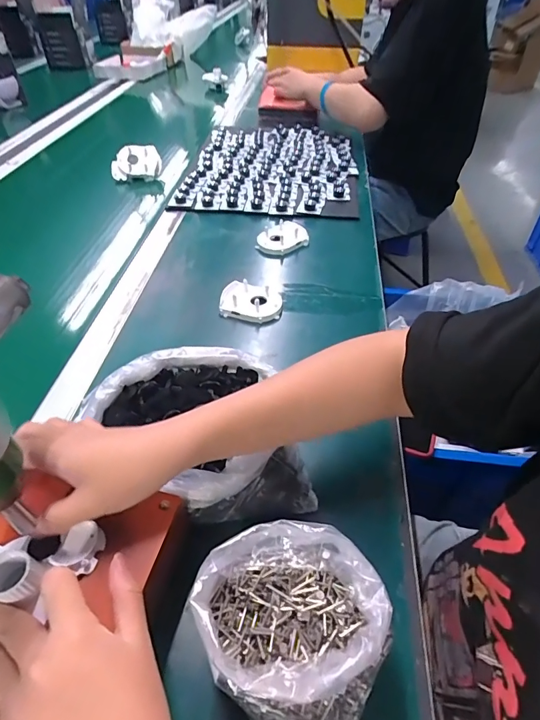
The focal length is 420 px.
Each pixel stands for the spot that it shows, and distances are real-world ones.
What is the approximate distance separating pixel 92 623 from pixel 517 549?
0.761 ft

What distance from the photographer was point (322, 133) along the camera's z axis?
3.300 feet

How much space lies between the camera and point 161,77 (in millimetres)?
1526

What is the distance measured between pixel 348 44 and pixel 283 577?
1577mm

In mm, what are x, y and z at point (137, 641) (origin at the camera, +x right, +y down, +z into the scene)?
(-75, 160, 238)

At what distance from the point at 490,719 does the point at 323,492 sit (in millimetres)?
201

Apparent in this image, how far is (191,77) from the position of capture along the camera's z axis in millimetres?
1637

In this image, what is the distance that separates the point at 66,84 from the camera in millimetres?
1546

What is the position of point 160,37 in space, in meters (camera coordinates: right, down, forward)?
(-0.379, -1.115, 1.452)

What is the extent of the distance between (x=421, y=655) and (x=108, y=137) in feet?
5.235

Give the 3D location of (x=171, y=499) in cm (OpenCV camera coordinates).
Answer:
(-7.5, 10.6, 31.7)

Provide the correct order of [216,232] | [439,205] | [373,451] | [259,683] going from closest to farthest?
[259,683]
[373,451]
[216,232]
[439,205]

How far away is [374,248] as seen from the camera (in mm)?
691

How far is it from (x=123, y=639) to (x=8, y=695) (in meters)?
0.057

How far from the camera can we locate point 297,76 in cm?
106.6

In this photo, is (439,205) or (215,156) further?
(439,205)

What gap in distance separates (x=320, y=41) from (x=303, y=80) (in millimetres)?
436

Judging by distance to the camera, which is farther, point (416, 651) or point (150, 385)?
point (150, 385)

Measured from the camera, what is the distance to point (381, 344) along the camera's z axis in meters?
0.363

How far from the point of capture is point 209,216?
0.764 meters

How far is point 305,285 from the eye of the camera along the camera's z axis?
617 millimetres

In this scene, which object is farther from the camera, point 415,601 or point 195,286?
point 195,286

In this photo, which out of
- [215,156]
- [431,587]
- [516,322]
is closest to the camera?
[516,322]
